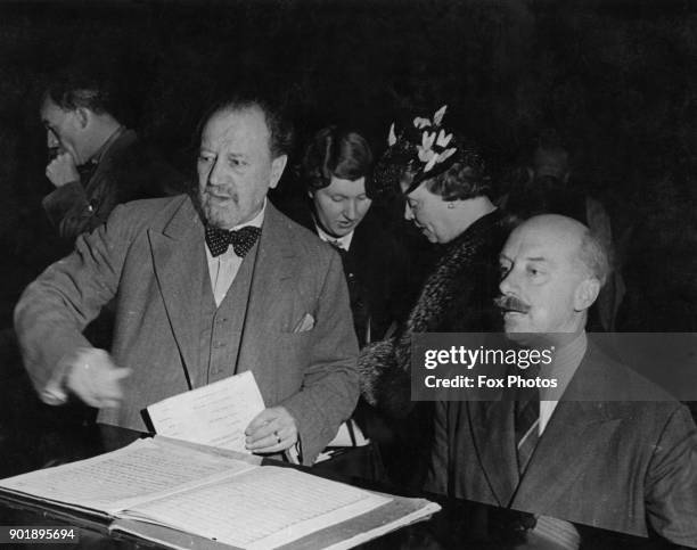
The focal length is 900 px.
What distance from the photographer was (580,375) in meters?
1.97

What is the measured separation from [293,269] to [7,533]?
38.6 inches

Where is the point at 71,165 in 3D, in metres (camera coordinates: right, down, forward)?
(-0.80, -0.31, 2.60)

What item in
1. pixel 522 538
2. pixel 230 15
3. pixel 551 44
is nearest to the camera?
pixel 522 538

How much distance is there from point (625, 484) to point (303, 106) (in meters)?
1.18

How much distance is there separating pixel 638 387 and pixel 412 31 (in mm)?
968

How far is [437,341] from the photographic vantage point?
6.97ft

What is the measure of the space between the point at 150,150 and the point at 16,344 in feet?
2.27

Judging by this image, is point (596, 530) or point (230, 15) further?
point (230, 15)

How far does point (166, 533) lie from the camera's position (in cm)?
154

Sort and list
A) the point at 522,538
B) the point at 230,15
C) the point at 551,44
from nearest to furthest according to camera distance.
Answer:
the point at 522,538
the point at 551,44
the point at 230,15

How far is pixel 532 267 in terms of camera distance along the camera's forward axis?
78.5 inches

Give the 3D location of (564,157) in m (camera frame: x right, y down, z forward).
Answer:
(0.47, -0.26, 1.97)

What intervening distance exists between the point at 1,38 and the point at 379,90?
1.20 metres

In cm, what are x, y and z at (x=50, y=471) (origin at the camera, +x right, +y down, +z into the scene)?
(-62, 41, 187)

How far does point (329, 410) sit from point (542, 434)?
57cm

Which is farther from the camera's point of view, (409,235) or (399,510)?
(409,235)

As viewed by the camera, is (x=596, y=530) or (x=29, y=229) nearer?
(x=596, y=530)

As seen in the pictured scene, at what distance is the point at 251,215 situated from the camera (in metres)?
2.40

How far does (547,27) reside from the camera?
6.56ft

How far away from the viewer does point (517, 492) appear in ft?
6.55

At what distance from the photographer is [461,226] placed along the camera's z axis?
6.94 ft

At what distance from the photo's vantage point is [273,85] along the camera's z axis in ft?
7.66
